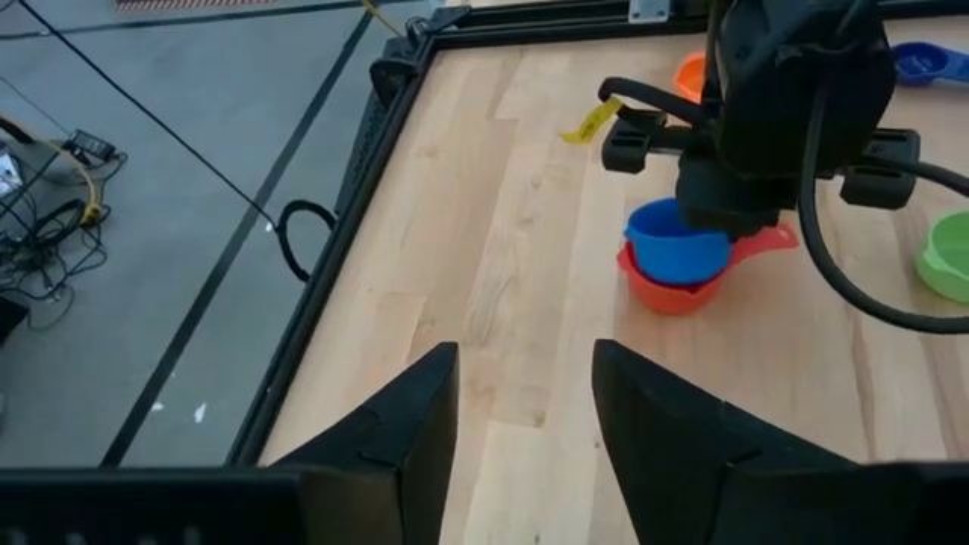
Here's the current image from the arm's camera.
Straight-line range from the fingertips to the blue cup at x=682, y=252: 29.8 cm.
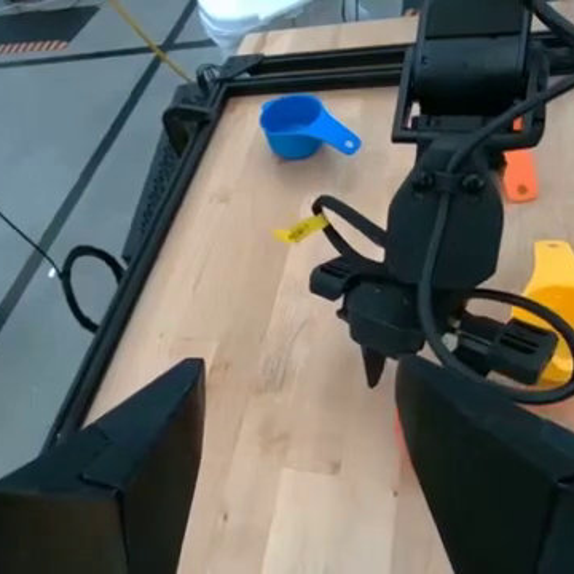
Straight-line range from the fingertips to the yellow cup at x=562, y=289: 37.2 cm.
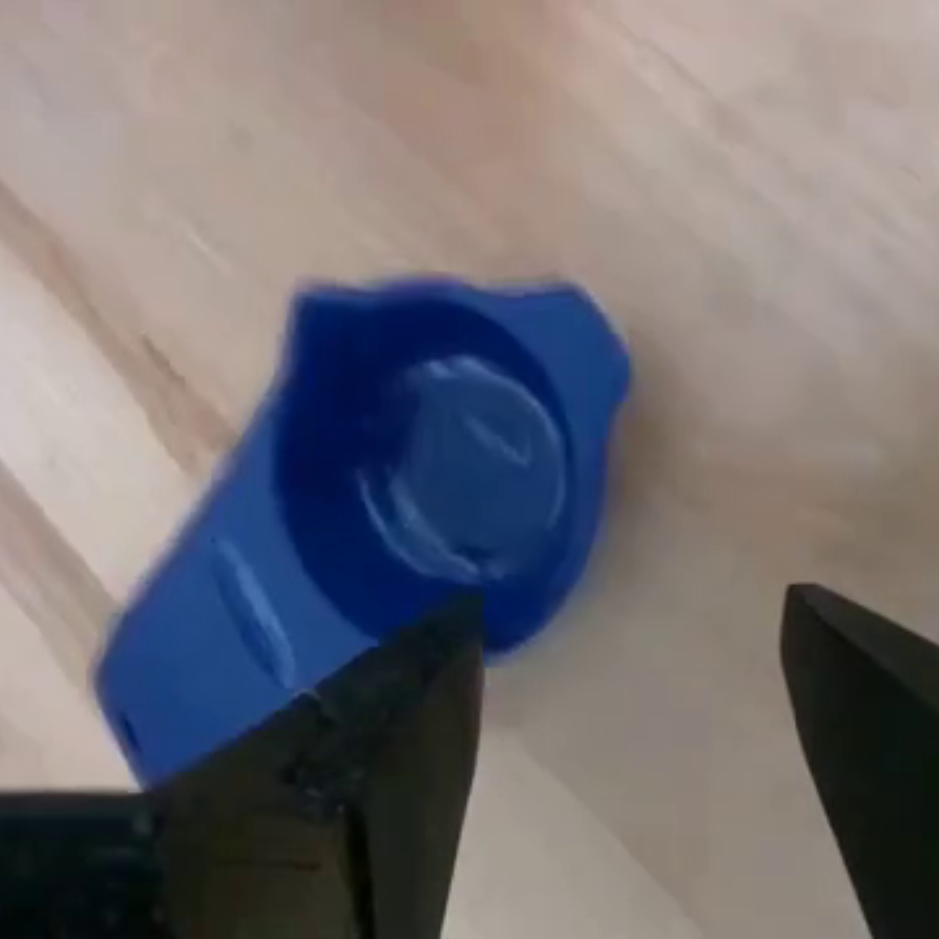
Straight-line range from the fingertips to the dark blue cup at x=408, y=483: 4.3 cm.
